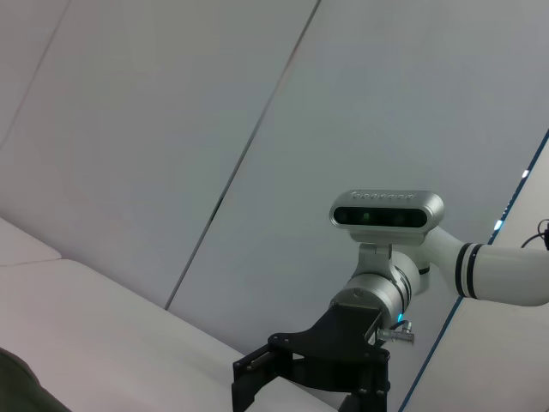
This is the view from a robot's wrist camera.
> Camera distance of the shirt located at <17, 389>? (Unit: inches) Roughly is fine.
Roughly 17in.
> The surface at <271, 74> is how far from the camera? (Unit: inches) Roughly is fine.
Roughly 33in.
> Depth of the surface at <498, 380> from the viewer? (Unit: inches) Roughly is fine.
Roughly 32in.
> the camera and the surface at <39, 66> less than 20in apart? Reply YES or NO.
NO.
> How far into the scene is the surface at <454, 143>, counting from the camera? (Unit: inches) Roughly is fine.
Roughly 31in.
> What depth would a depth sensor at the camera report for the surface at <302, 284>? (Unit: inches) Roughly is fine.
Roughly 32in.
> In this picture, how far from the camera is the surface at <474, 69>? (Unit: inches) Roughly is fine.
Roughly 31in.
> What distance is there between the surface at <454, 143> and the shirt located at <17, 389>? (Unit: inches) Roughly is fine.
Roughly 25in.
